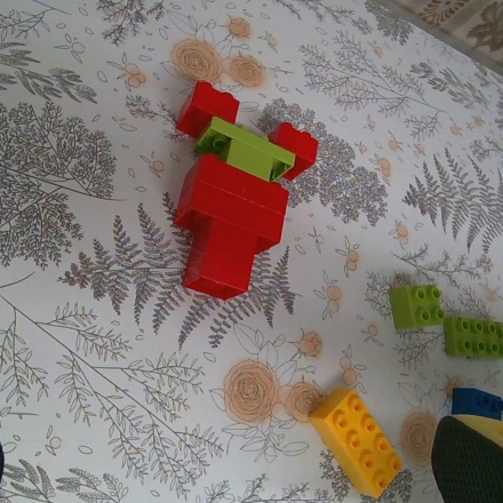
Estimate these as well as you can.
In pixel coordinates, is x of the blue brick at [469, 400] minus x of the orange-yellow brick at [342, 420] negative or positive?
Positive
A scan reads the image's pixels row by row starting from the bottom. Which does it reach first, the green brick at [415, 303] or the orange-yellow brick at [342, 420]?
The orange-yellow brick
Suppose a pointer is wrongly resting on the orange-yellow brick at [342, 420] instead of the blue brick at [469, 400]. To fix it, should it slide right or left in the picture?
Right
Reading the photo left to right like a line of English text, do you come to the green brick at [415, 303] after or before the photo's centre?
After
